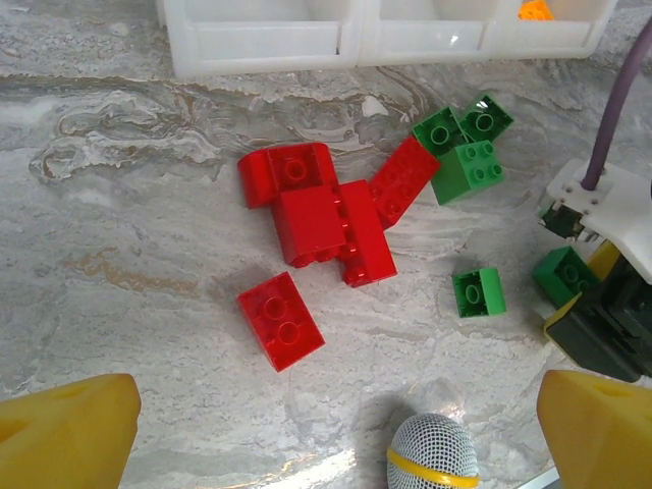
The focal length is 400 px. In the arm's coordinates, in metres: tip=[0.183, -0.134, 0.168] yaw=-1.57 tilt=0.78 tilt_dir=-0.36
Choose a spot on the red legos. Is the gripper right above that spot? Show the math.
Red legos: at (326, 218)
Where the gripper would land: (250, 371)
Error right in the picture ≈ 0.036 m
Error up in the picture ≈ 0.088 m
Picture right, in the arm's axes = (cos(yaw), sin(yaw)) = (cos(-1.57), sin(-1.57)) = (0.001, -1.000)
Picture up, in the arm's axes = (-sin(yaw), cos(yaw)) = (1.000, 0.001)
Move = error right * picture right + error up * picture up = 0.036 * (0.001, -1.000) + 0.088 * (1.000, 0.001) = (0.088, -0.036) m
New position = tip + move = (0.183, -0.134) + (0.088, -0.036) = (0.271, -0.170) m
Distance to move = sqrt(0.088^2 + (-0.036)^2) = 0.095 m
Lined up (within 0.02 m)? 0.095 >= 0.02, so no
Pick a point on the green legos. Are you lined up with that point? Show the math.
Green legos: at (464, 153)
Where the gripper would land: (250, 371)
Error right in the picture ≈ 0.132 m
Error up in the picture ≈ 0.142 m
Picture right, in the arm's axes = (cos(yaw), sin(yaw)) = (cos(-1.57), sin(-1.57)) = (0.001, -1.000)
Picture up, in the arm's axes = (-sin(yaw), cos(yaw)) = (1.000, 0.001)
Move = error right * picture right + error up * picture up = 0.132 * (0.001, -1.000) + 0.142 * (1.000, 0.001) = (0.142, -0.132) m
New position = tip + move = (0.183, -0.134) + (0.142, -0.132) = (0.325, -0.266) m
Distance to move = sqrt(0.142^2 + (-0.132)^2) = 0.194 m
Lined up (within 0.02 m)? 0.194 >= 0.02, so no
